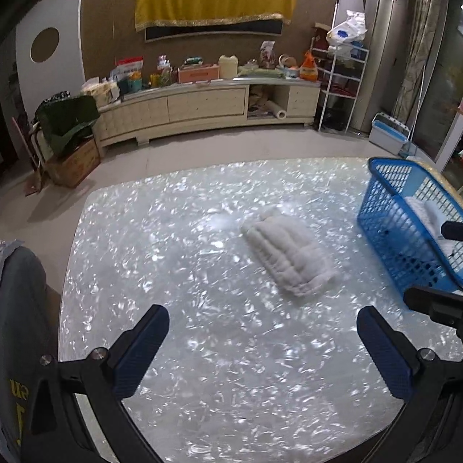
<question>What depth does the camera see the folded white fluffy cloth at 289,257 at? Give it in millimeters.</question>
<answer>about 327 millimeters</answer>
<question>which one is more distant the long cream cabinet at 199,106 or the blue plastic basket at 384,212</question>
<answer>the long cream cabinet</answer>
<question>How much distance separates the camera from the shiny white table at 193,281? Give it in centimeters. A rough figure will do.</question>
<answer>about 32 centimeters</answer>
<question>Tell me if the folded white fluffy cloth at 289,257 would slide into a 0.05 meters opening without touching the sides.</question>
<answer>no</answer>
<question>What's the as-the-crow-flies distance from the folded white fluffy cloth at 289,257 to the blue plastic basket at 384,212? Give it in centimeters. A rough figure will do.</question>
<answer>about 18 centimeters</answer>
